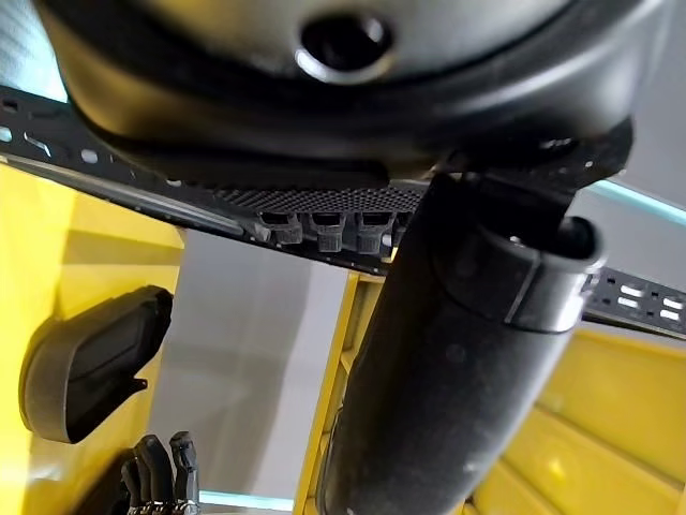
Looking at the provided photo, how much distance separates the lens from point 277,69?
0.159 feet

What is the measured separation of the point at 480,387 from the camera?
0.230 ft

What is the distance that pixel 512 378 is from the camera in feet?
0.223

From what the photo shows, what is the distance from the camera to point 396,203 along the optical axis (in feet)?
0.286

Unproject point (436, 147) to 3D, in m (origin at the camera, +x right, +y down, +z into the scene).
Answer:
(0.014, -0.021, 0.056)

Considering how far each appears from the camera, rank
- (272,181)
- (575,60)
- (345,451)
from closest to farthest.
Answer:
(575,60), (272,181), (345,451)

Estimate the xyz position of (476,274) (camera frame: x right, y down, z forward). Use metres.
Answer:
(0.022, 0.001, 0.061)

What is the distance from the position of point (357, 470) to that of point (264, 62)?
0.307ft

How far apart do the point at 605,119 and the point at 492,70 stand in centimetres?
2.1

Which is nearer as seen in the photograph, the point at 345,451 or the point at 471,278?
the point at 471,278

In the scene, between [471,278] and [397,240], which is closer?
[471,278]

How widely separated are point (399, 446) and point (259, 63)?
0.085m

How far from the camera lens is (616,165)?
0.056 meters

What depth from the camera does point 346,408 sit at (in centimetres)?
8.9

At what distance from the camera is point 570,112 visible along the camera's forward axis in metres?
0.050

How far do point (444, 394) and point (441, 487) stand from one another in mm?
30

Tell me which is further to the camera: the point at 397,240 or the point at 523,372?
the point at 397,240

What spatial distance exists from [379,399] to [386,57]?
2.75 inches

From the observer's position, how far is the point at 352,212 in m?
0.100

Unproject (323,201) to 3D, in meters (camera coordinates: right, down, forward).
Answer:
(-0.010, -0.019, 0.090)

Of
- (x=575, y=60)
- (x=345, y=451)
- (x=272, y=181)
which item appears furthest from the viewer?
(x=345, y=451)

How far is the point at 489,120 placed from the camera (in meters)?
0.050
